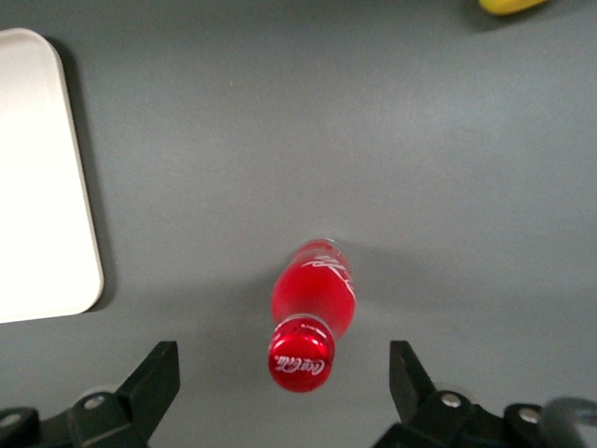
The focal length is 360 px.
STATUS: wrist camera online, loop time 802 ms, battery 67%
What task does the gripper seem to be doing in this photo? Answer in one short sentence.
It seems to be getting ready to pick up the red Coca-Cola bottle.
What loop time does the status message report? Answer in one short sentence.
The reported loop time is 802 ms.
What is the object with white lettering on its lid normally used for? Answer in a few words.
Holding a soft drink
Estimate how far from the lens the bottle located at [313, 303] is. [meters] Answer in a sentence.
I'd estimate 0.175 m.
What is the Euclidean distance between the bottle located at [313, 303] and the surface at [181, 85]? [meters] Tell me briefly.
Around 0.236 m.
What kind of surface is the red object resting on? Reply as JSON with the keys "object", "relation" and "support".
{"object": "red bottle", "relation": "on", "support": "plain grey surface"}
